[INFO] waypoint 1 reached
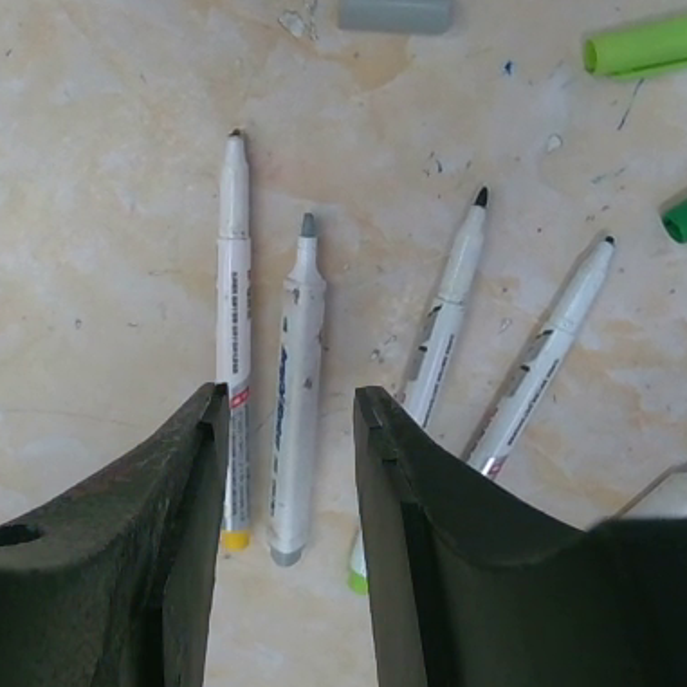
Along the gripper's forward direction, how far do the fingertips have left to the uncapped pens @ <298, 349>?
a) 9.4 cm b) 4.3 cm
b
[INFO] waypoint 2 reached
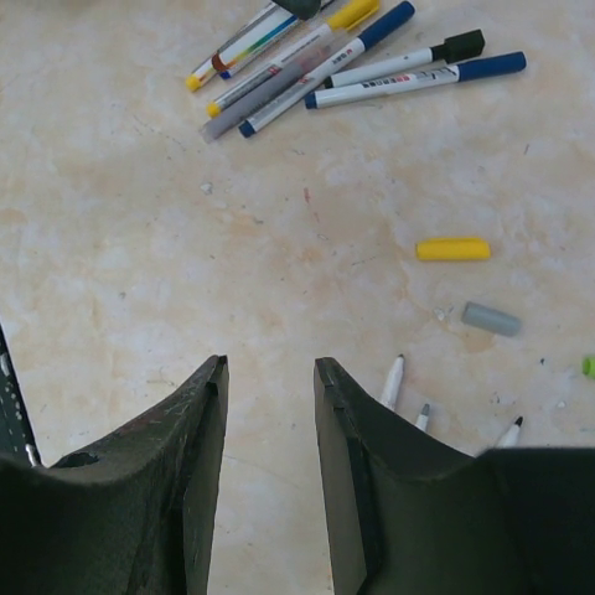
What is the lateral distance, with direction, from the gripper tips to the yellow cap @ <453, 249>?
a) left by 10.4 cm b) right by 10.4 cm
b
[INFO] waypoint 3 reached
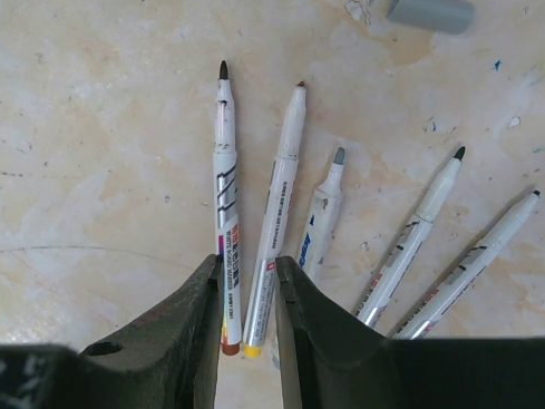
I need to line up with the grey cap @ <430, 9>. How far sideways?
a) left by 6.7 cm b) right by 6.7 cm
b
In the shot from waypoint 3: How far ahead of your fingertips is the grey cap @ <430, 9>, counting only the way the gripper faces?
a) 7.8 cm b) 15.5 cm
a
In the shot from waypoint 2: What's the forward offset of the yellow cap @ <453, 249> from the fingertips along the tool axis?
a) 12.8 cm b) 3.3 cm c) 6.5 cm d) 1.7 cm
a
